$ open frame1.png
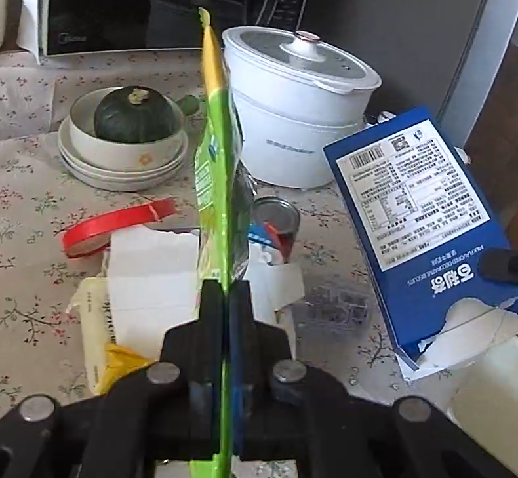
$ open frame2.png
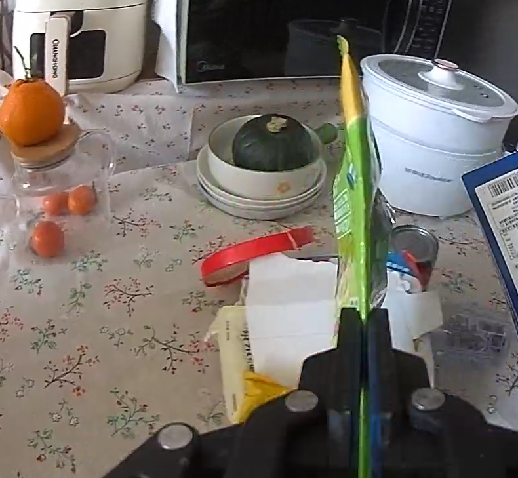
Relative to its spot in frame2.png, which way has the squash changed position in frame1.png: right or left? left
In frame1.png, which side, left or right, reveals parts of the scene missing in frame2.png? right
